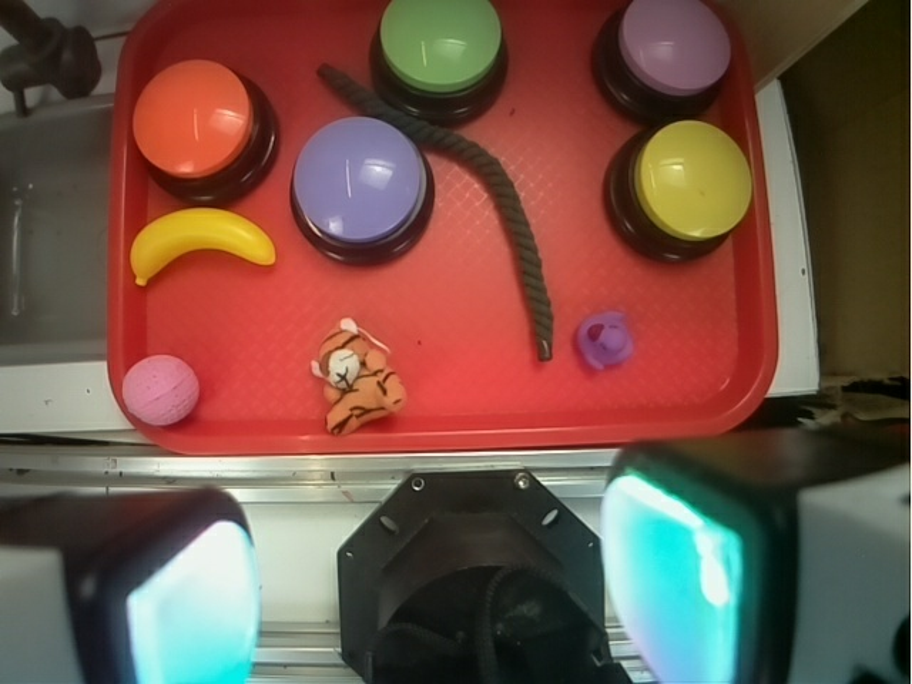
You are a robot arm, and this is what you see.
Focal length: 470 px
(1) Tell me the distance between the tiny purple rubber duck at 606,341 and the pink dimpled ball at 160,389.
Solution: Estimated: 268 mm.
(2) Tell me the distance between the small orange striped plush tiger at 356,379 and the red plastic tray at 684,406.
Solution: Estimated: 210 mm.
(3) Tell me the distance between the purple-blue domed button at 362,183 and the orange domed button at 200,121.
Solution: Estimated: 105 mm.
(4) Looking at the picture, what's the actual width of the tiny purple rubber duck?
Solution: Something like 33 mm.
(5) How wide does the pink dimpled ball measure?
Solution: roughly 44 mm
